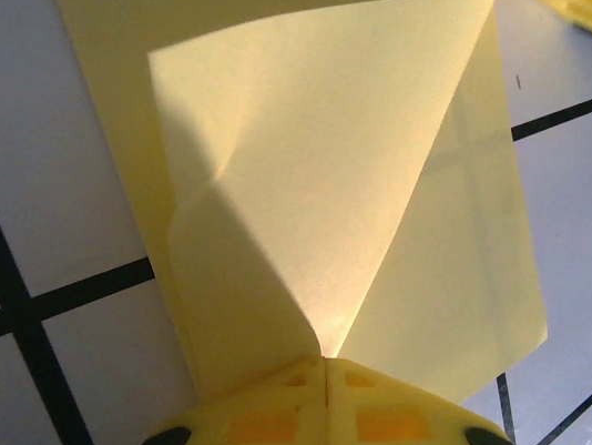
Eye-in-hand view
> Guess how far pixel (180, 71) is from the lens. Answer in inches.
3.0 in
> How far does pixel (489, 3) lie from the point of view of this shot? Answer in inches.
4.3 in
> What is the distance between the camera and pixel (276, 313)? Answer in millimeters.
89 mm
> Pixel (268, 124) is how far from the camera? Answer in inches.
3.3 in
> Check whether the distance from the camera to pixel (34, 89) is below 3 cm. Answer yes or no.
no
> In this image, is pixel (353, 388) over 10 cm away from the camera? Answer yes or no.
no
